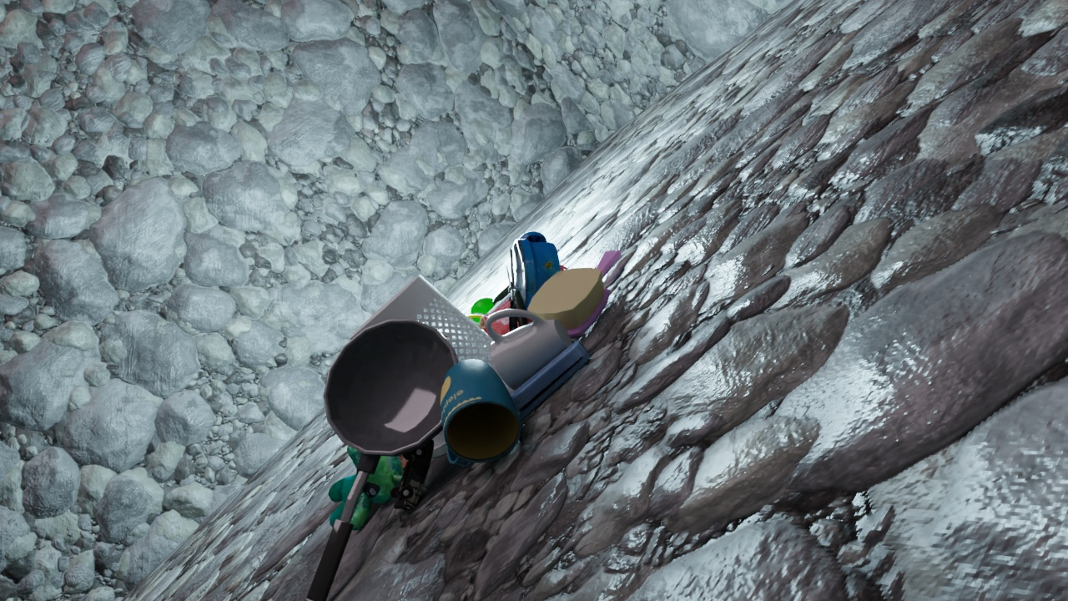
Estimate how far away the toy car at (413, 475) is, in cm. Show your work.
Opposite edges: (427, 440), (409, 510)
Actual size across the line of sight ≈ 9.0 cm
Size in the image = √((427 - 409)² + (510 - 440)²) = 72 px
Focal length ≈ 770 px
Distance from the camera = focal length · actual size / size in the image = 770 · 9.0 / 72 = 96.2 cm
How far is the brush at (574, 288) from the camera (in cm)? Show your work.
Opposite edges: (618, 251), (567, 332)
Actual size across the line of sight ≈ 13.7 cm
Size in the image = √((618 - 567)² + (332 - 251)²) = 96 px
Distance from the camera = focal length · actual size / size in the image = 770 · 13.7 / 96 = 109.9 cm
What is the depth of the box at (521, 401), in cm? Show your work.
Opposite edges: (453, 464), (589, 355)
Actual size across the line of sight ≈ 21.1 cm
Size in the image = √((589 - 453)² + (464 - 355)²) = 174 px
Distance from the camera = focal length · actual size / size in the image = 770 · 21.1 / 174 = 93.4 cm
